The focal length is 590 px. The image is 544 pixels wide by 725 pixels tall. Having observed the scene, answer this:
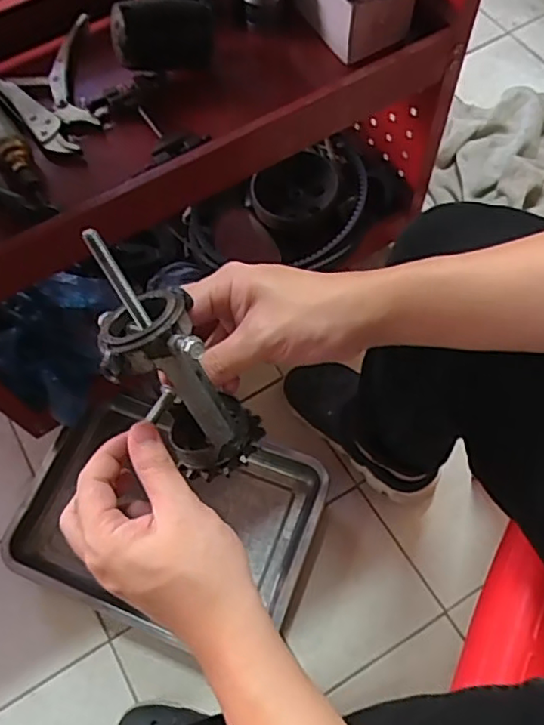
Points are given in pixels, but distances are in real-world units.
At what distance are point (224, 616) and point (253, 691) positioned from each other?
34mm

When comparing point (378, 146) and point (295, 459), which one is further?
point (378, 146)

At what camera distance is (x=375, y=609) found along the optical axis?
2.542 ft

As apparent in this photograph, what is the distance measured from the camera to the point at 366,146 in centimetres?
93.0

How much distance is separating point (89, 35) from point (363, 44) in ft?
1.023

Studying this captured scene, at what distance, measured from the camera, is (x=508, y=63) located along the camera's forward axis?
1147 mm

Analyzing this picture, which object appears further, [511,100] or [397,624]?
[511,100]

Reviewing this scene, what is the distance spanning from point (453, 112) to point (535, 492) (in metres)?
0.882

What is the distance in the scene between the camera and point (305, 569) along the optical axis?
2.593ft

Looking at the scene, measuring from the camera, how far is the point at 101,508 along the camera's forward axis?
299 mm

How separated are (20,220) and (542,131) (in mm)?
899

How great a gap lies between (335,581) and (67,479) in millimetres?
400

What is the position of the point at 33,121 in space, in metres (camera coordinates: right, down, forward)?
(-0.256, -0.257, 0.635)

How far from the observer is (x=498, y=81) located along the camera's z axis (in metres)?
1.123

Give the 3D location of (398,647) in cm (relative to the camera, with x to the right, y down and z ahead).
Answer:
(16.2, 36.5, 75.4)

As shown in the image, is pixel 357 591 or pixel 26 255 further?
pixel 357 591

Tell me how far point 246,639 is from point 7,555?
60.7cm

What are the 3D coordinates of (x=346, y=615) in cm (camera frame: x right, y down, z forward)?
(9.7, 33.1, 77.1)

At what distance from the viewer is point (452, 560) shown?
78.5 centimetres

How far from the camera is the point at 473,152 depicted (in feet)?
3.323

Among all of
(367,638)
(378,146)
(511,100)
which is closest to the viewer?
(367,638)

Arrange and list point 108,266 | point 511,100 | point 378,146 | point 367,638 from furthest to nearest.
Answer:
point 511,100 > point 378,146 > point 367,638 > point 108,266

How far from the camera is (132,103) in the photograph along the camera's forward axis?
2.110 feet
